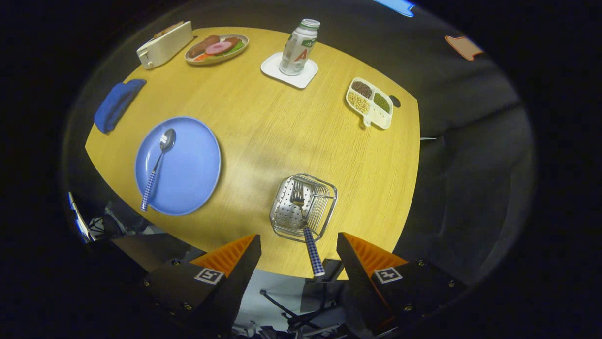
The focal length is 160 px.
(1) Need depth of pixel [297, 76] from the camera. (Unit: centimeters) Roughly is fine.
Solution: Around 34 centimeters.
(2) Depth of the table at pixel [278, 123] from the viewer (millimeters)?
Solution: Somewhere near 318 millimeters.
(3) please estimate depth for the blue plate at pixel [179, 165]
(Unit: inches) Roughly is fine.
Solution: The blue plate at pixel [179, 165] sits about 10 inches away.
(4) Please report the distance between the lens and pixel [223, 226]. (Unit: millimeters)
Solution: It's roughly 261 millimeters from the lens.
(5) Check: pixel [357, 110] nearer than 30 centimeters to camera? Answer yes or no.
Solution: No.
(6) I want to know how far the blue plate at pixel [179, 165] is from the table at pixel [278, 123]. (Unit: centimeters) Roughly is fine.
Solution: Roughly 23 centimeters in a straight line.
